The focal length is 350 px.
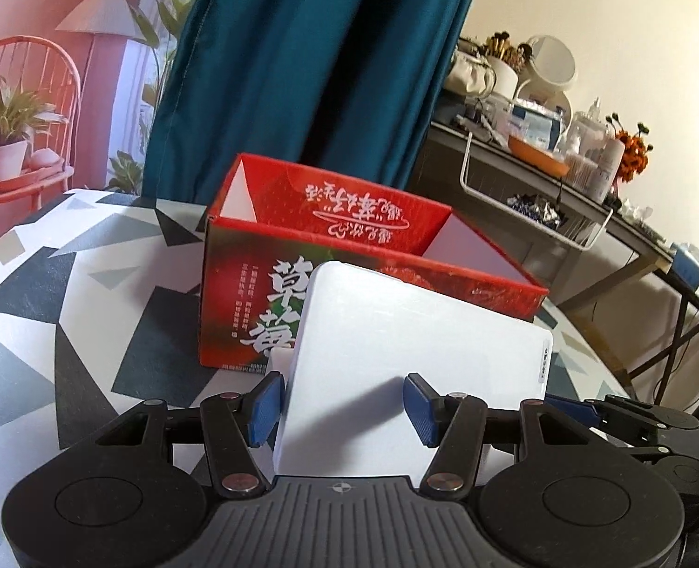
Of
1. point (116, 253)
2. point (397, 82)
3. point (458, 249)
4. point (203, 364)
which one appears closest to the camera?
point (203, 364)

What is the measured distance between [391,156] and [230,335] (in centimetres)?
47.9

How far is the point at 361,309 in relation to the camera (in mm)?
144

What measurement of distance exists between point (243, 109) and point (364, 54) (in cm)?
21.0

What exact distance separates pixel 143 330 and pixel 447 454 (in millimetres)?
287

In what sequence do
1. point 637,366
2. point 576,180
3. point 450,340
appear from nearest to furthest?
point 450,340
point 576,180
point 637,366

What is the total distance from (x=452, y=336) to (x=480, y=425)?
86mm

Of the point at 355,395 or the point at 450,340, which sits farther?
the point at 450,340

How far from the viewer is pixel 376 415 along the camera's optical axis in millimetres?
145

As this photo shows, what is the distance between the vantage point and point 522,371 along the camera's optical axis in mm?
188

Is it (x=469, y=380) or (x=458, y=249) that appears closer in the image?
(x=469, y=380)

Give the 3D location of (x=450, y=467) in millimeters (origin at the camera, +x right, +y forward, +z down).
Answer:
(21, 63, 38)

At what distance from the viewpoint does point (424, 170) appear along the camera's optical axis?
1.20 m

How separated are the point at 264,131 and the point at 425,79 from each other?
0.30 metres

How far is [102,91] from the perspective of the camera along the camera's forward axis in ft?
2.00

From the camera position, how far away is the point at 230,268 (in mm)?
222

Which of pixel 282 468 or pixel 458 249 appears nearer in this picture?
pixel 282 468

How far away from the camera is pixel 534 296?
0.30 m

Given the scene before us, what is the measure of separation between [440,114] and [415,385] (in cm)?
74.5

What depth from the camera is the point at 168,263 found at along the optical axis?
370 millimetres

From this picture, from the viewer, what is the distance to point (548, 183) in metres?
0.62

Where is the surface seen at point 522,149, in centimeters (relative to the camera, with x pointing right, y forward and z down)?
(33.4, 58.0, -26.3)

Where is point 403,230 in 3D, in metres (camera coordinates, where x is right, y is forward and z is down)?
(0.075, 0.480, -0.075)
